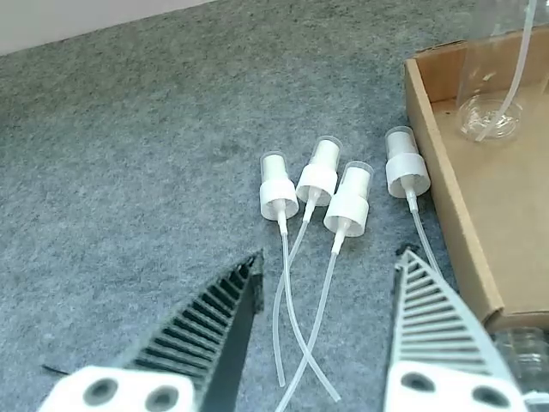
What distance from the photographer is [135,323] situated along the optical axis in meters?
0.230

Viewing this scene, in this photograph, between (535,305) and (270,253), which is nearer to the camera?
(535,305)

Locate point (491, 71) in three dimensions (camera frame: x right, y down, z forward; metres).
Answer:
(0.110, -0.067, 0.196)

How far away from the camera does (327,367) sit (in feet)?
0.631

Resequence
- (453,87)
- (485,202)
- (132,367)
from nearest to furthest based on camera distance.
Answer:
(132,367), (485,202), (453,87)

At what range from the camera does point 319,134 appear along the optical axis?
0.270 m

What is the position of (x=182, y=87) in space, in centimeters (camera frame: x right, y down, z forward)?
(-7.9, -10.1, 33.3)

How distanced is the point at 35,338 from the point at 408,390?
0.247 metres

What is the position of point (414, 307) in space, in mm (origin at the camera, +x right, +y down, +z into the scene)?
(35, 26, 97)

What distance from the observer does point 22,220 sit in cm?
29.8

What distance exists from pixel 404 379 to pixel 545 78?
0.657ft

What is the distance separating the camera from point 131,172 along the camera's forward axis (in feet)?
0.968

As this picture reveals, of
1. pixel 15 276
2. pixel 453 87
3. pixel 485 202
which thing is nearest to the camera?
pixel 485 202

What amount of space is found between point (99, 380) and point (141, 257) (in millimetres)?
185

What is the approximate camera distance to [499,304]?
149mm

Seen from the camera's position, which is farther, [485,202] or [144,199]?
[144,199]

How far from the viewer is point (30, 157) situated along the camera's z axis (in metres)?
0.335

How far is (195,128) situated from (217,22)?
13.1cm

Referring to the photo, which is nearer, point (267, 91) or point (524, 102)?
point (524, 102)

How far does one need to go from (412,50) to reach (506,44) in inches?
4.52

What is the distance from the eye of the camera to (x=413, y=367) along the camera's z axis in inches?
3.00

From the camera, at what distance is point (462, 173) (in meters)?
0.226

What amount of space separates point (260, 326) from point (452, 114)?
17.7cm
